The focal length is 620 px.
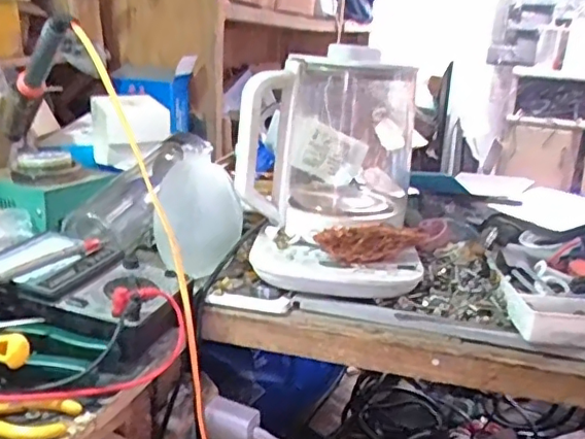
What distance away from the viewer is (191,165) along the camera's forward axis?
59.7 centimetres

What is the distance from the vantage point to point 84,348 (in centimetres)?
46.9

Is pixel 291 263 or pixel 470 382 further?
pixel 291 263

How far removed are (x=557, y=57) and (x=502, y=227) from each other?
1.578 metres

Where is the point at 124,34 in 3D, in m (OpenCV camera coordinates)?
(-0.300, -0.330, 1.098)

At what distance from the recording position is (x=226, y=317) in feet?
1.860

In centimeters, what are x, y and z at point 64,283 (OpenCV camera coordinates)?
(-19.1, 5.4, 51.5)

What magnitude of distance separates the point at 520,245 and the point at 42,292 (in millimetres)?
438

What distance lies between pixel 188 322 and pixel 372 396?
42.4 centimetres

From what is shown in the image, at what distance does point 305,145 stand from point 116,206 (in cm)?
23.9

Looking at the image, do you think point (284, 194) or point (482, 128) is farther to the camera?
point (482, 128)

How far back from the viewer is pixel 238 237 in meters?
0.635

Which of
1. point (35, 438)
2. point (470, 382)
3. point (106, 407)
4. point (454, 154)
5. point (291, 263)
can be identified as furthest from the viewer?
point (454, 154)

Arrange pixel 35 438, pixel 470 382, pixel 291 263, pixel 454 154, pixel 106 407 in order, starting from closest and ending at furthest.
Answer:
pixel 35 438
pixel 106 407
pixel 470 382
pixel 291 263
pixel 454 154

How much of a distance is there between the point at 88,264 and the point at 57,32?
8.11 inches

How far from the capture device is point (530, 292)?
1.777ft

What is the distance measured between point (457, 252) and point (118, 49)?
769 mm

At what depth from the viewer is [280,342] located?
55.4 centimetres

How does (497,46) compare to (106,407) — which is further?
(497,46)

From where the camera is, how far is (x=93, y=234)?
597 millimetres

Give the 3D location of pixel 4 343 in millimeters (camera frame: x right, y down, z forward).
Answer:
(-195, 84, 418)

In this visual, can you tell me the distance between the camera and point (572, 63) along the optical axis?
191.4 centimetres

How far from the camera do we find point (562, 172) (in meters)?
2.443
